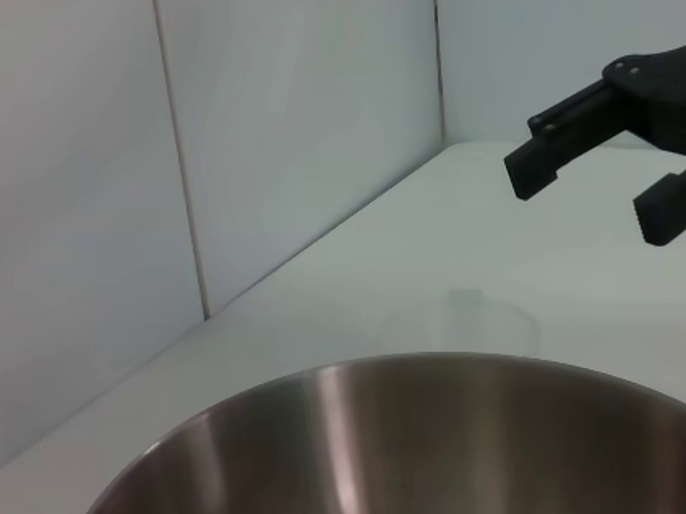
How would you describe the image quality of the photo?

The image is somewhat soft, with little fine detail visible.

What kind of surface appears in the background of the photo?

A plain white surface beside pale panels.

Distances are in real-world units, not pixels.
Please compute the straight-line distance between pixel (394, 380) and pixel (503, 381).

~4.1 cm

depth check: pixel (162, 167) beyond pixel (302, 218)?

No

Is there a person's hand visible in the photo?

No, there is not.

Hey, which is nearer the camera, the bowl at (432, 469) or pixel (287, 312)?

The bowl at (432, 469)

